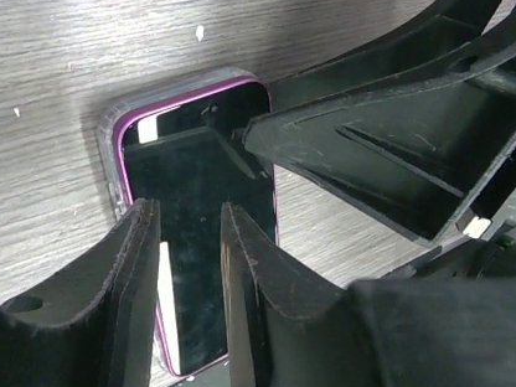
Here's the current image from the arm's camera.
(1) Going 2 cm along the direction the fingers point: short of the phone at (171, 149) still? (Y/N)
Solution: Y
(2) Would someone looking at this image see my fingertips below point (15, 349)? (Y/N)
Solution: N
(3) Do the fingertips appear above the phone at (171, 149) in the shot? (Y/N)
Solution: N
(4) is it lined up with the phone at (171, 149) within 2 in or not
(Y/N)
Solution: Y
